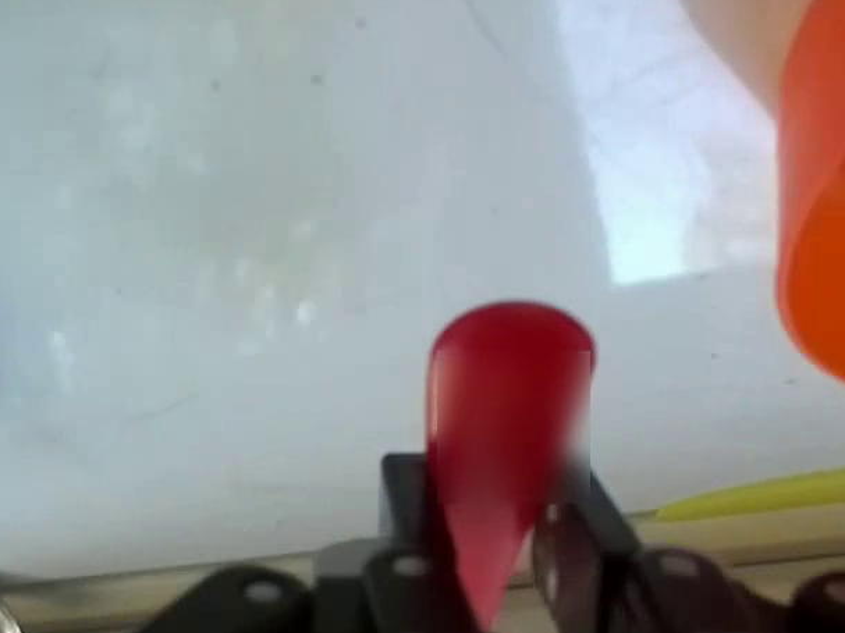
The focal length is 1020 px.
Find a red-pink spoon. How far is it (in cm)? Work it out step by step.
Position in the image: (508, 418)
Endpoints: (426, 451), (557, 475)
Size in pixels = √((557 - 426)² + (475 - 451)²) = 133 px
Actual size ≈ 2.0 cm
Depth = focal length × actual size / size in pixels = 1020 × 2.0 / 133 = 15.3 cm
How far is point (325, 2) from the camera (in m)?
0.18
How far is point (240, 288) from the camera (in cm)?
25.6
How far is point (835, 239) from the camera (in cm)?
21.1
